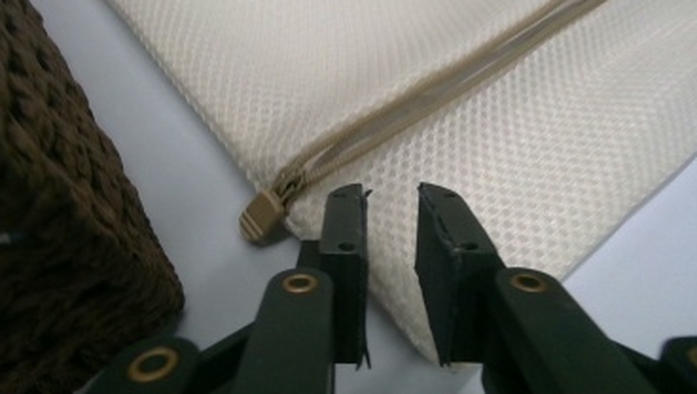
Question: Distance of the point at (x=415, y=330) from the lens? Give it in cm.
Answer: 10.5 centimeters

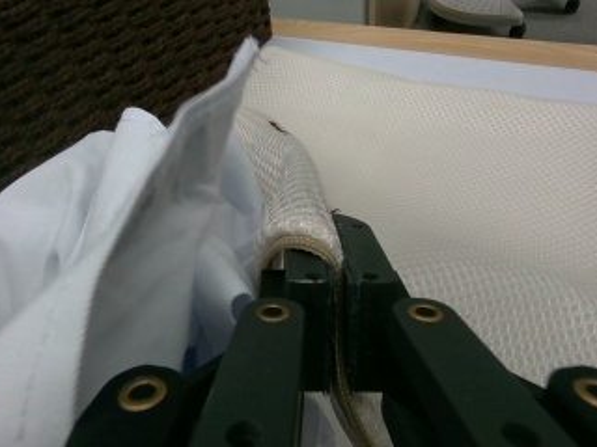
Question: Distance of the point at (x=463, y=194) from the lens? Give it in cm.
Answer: 23.4 centimeters

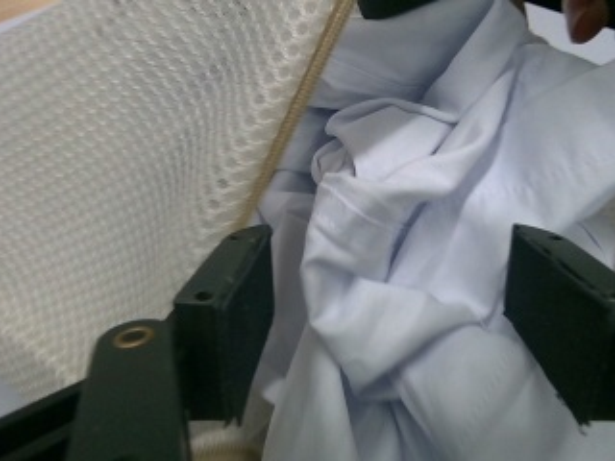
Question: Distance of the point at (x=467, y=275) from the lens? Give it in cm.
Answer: 9.3 centimeters

